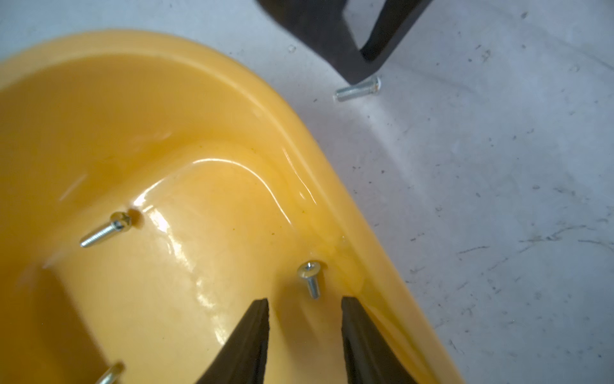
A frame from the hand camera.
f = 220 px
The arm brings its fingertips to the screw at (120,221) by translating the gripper 8.6 cm left, 3.0 cm up and 2.0 cm forward.
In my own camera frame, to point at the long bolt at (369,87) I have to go up.
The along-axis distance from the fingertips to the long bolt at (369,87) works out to 7.1 cm.
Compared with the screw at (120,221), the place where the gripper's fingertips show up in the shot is lower.
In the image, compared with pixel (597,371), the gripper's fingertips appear higher.
